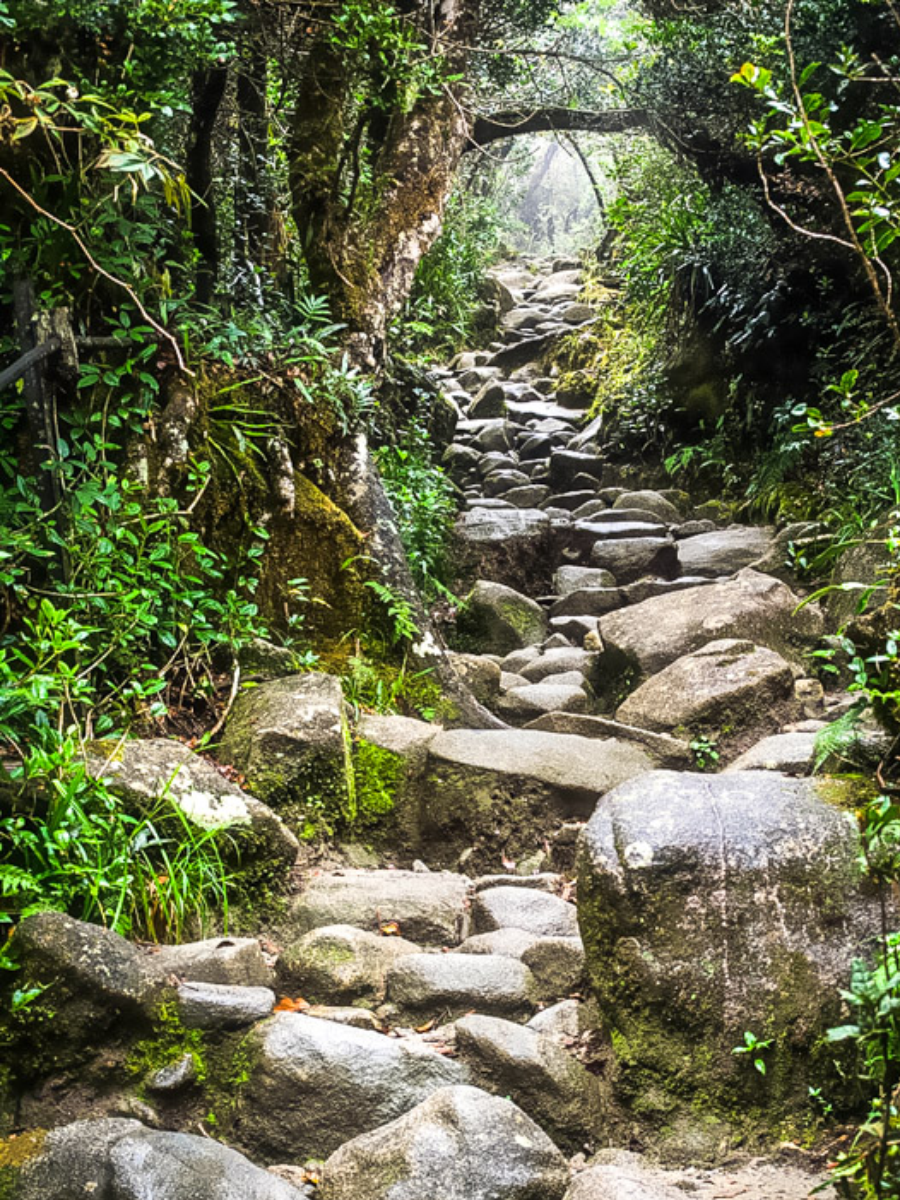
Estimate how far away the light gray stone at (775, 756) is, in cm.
434.6
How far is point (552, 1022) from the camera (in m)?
3.314
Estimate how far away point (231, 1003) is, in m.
3.102
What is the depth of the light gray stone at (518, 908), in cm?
400.8
